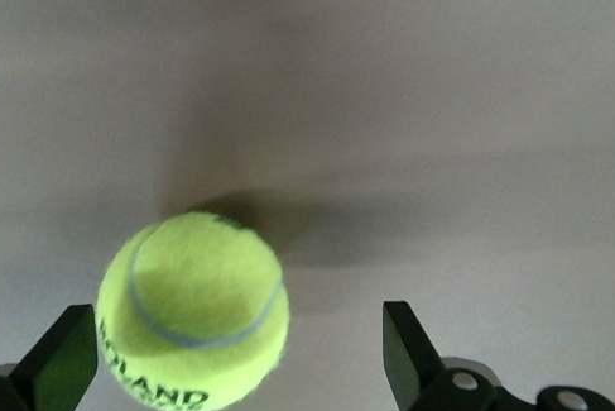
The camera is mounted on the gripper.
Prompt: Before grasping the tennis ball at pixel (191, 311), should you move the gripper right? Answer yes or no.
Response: no

